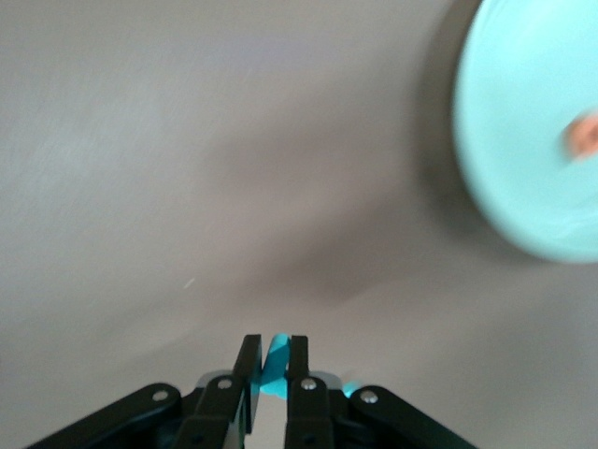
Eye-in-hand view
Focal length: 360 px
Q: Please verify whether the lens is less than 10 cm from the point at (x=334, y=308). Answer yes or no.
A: No.
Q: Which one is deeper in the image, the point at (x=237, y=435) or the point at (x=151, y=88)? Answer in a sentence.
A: The point at (x=151, y=88) is the farther one.
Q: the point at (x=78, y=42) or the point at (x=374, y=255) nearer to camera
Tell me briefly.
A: Should be the point at (x=78, y=42).
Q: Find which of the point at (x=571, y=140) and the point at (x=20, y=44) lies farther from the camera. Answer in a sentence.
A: The point at (x=571, y=140) is the more distant one.
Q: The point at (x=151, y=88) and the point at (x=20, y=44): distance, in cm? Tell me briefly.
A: Close to 6.5 cm.
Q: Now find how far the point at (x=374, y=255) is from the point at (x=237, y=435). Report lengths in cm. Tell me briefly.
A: Roughly 14.4 cm.
